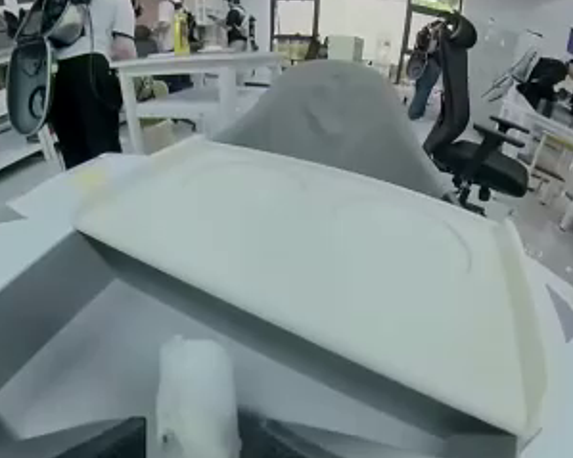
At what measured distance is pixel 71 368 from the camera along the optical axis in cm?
13.6

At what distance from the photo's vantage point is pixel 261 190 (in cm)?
18.6

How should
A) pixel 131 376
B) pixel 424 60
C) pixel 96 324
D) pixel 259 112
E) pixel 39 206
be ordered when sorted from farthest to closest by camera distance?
pixel 424 60
pixel 259 112
pixel 39 206
pixel 96 324
pixel 131 376

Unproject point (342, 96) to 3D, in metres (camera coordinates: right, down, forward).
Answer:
(0.132, -0.297, 0.664)

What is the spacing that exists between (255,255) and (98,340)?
126 mm

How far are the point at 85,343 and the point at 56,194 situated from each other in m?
0.249

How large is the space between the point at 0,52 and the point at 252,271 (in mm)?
3157

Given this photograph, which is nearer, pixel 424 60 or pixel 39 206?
pixel 39 206

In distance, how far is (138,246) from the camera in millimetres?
132

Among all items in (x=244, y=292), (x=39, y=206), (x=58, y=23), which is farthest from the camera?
(x=58, y=23)

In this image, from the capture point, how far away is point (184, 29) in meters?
1.036

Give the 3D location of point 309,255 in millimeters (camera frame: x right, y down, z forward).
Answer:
(11, 13, 141)

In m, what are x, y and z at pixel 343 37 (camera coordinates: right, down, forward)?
(0.643, -1.893, 2.792)

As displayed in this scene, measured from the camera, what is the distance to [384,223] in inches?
6.80

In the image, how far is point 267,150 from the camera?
2.225ft

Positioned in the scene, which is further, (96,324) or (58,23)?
(58,23)

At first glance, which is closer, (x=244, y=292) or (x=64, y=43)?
(x=244, y=292)

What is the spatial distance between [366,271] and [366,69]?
647mm

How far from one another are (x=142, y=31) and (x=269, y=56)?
2284 millimetres

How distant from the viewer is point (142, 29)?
8.722 ft

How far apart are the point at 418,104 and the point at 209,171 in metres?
5.175

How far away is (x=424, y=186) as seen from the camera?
57.2 cm

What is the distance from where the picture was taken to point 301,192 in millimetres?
189
